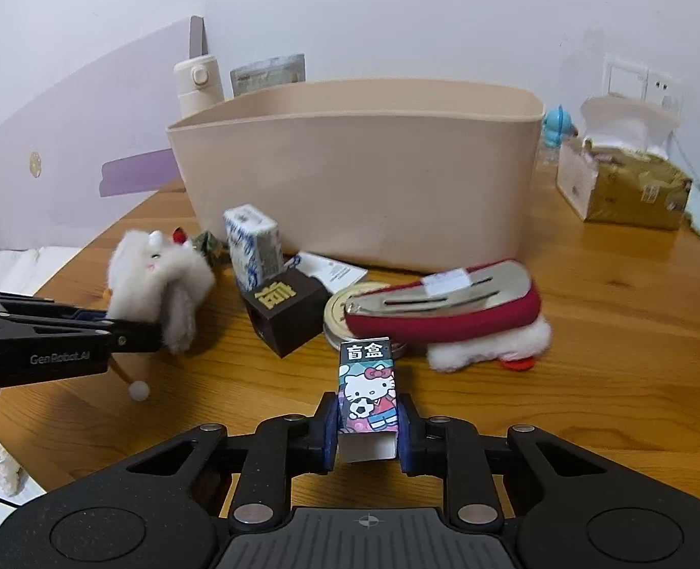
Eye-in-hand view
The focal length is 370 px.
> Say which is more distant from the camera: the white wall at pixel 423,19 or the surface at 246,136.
the white wall at pixel 423,19
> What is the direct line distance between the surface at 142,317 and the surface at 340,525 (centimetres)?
18.8 centimeters
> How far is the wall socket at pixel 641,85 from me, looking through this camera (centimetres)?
47.2 centimeters
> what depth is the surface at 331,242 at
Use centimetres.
27.6 centimeters
